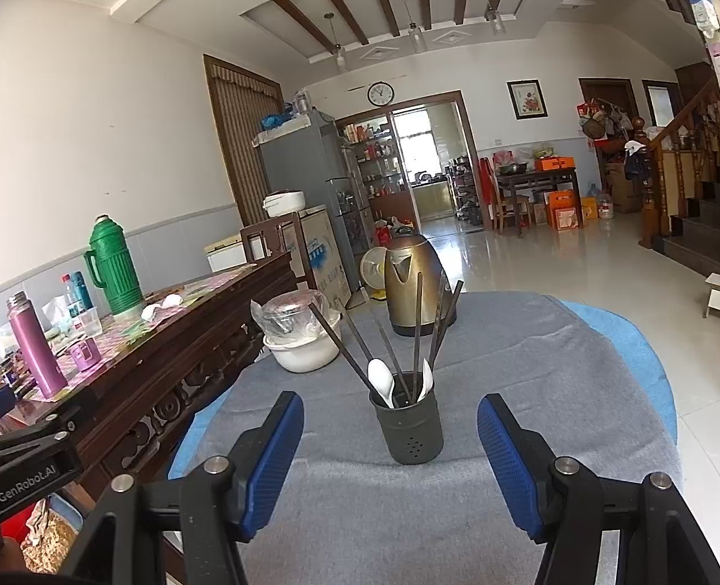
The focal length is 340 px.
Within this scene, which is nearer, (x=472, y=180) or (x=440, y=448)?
(x=440, y=448)

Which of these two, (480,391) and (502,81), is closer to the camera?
(480,391)

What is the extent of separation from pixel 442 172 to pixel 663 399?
4263 mm

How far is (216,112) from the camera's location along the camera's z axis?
219.1 centimetres

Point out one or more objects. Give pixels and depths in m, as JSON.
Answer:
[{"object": "dark utensil holder", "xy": [414, 429], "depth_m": 0.344}, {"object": "grey cloth", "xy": [436, 514], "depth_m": 0.284}, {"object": "round tabletop", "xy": [653, 358], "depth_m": 0.358}]

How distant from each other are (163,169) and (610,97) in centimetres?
485.1

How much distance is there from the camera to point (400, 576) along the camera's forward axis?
225 millimetres

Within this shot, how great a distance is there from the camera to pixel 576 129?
330.1cm

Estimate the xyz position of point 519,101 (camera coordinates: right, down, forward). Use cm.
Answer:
(188.7, -236.0, 338.4)

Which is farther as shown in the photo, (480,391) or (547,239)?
(547,239)

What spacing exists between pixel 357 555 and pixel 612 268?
2.492m

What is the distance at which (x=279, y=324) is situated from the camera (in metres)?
0.629

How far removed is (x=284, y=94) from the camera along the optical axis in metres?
3.454

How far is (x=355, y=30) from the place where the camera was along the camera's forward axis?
104.15 inches

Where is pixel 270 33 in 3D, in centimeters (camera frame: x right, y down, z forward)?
(-82.3, -226.0, 229.8)

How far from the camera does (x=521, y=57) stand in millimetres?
3147

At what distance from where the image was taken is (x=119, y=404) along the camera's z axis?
0.433 meters

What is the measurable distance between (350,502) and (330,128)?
10.307 feet
